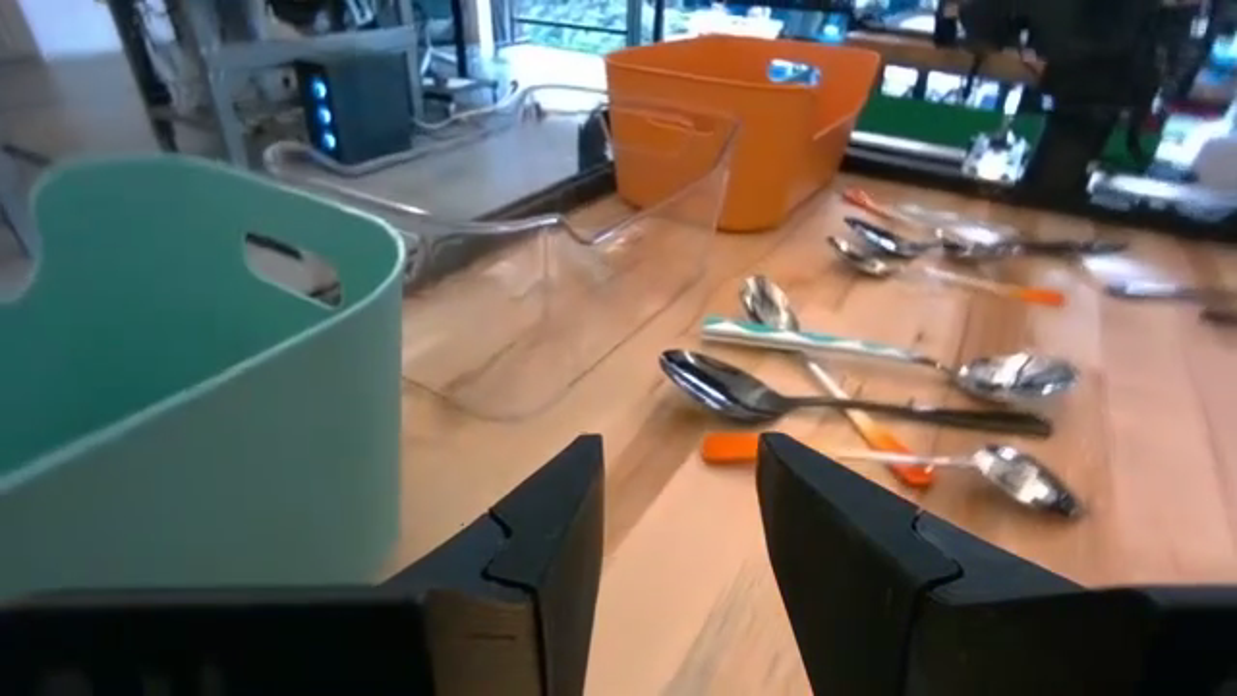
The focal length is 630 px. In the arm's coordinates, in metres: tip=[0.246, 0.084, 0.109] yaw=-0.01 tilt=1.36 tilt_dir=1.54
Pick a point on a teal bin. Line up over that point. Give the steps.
Teal bin: at (140, 457)
Spot straight below the gripper: below the picture
Gap right in the picture ~ -0.105 m
Gap up in the picture ~ 0.011 m
Picture right, in the arm's axes = (cos(yaw), sin(yaw)) = (cos(-0.01), sin(-0.01)) = (1.000, -0.010)
Picture up, in the arm's axes = (-sin(yaw), cos(yaw)) = (0.010, 1.000)
Move = gap right * picture right + gap up * picture up = -0.105 * (1.000, -0.010) + 0.011 * (0.010, 1.000) = (-0.105, 0.012) m
New position = tip + move = (0.246, 0.084) + (-0.105, 0.012) = (0.141, 0.096) m
Length of the move = sqrt((-0.105)**2 + 0.012**2) = 0.106 m
Already lined up (within 0.02 m)? 0.106 >= 0.02, so no
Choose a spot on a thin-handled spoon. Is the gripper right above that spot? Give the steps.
Thin-handled spoon: at (861, 260)
Spot straight below the gripper: below the picture
Gap right in the picture ~ 0.168 m
Gap up in the picture ~ 0.339 m
Picture right, in the arm's axes = (cos(yaw), sin(yaw)) = (cos(-0.01), sin(-0.01)) = (1.000, -0.010)
Picture up, in the arm's axes = (-sin(yaw), cos(yaw)) = (0.010, 1.000)
Move = gap right * picture right + gap up * picture up = 0.168 * (1.000, -0.010) + 0.339 * (0.010, 1.000) = (0.171, 0.337) m
New position = tip + move = (0.246, 0.084) + (0.171, 0.337) = (0.417, 0.421) m
Length of the move = sqrt(0.171**2 + 0.337**2) = 0.378 m
Lined up (within 0.02 m)? 0.378 >= 0.02, so no
